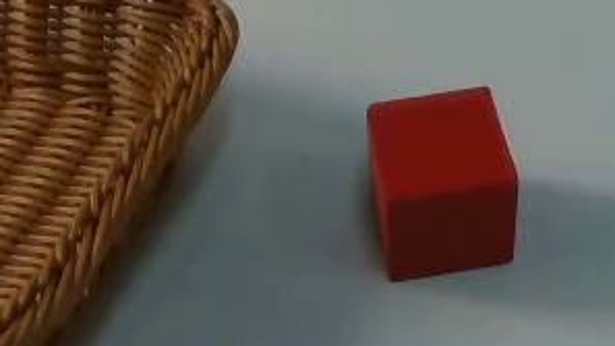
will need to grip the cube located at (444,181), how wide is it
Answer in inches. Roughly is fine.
Roughly 2in.
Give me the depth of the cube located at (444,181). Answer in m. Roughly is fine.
Approximately 0.46m.
